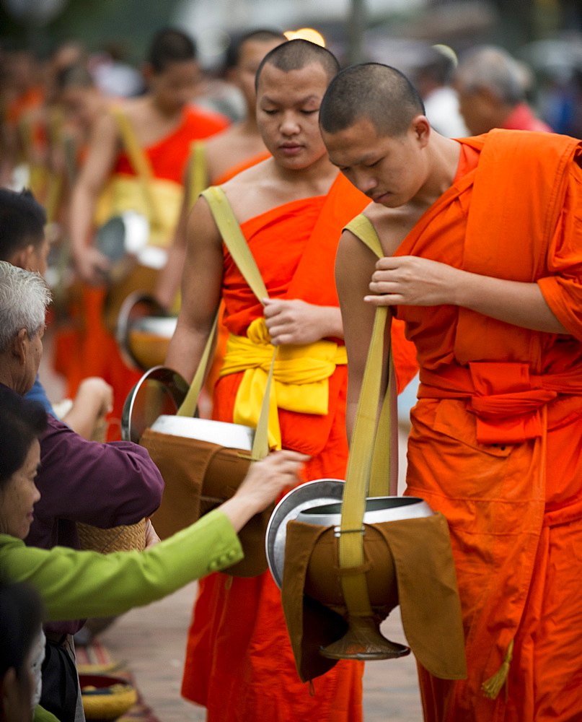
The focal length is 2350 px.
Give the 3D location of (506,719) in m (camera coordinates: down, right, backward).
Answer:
(0.88, 0.53, -5.75)

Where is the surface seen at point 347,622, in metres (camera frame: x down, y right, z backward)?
(0.61, 0.13, -5.45)

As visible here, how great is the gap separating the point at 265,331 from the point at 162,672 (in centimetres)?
243

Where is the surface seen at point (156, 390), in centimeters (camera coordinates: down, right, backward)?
(9, -42, -726)

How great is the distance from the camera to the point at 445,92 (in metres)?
19.7

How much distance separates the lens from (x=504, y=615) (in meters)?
5.67

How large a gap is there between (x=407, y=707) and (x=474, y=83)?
213 inches

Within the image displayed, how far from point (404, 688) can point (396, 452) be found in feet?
9.83

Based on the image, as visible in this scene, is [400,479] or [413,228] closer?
[413,228]

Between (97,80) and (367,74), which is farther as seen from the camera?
(97,80)

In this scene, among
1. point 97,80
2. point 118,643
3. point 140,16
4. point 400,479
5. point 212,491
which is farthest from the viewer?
point 140,16

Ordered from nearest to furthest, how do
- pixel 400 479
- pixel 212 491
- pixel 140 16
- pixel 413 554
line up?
pixel 413 554 → pixel 212 491 → pixel 400 479 → pixel 140 16

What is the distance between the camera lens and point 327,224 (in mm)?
7125

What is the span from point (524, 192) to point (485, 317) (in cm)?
33

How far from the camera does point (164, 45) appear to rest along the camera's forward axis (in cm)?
1310

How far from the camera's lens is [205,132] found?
13.6 m

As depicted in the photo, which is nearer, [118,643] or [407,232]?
[407,232]

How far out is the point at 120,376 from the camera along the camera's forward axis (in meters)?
12.9

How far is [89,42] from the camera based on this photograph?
62.0m

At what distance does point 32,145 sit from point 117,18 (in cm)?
3971

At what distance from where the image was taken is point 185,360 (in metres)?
7.44

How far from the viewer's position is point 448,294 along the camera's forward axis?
5.52 m

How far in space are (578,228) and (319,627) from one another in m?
1.12
